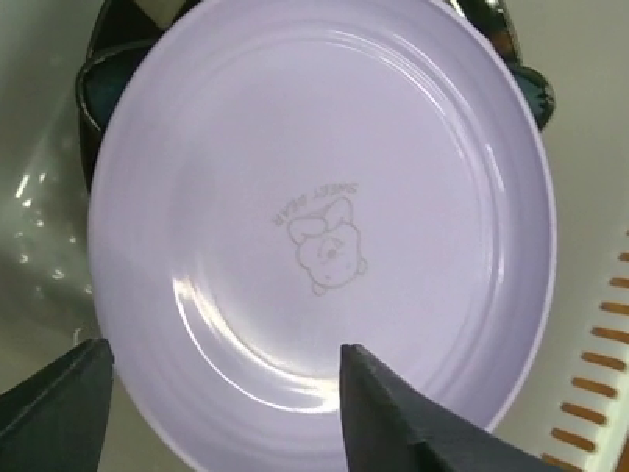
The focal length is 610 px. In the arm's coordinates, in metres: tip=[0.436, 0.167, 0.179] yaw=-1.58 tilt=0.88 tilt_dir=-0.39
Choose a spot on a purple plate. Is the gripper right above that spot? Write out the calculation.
Purple plate: at (322, 175)
Where the gripper would land: (158, 322)
Gap right in the image ≈ 0.068 m
Gap up in the image ≈ 0.052 m
Image right, in the arm's axes = (cos(yaw), sin(yaw)) = (cos(-1.58), sin(-1.58)) = (-0.009, -1.000)
Image up, in the arm's axes = (-sin(yaw), cos(yaw)) = (1.000, -0.009)
Move = gap right * image right + gap up * image up = 0.068 * (-0.009, -1.000) + 0.052 * (1.000, -0.009) = (0.051, -0.068) m
Target = tip + move = (0.436, 0.167) + (0.051, -0.068) = (0.487, 0.099) m
Distance to move = sqrt(0.051^2 + (-0.068)^2) = 0.085 m
Lined up (within 0.02 m)? 0.085 >= 0.02, so no
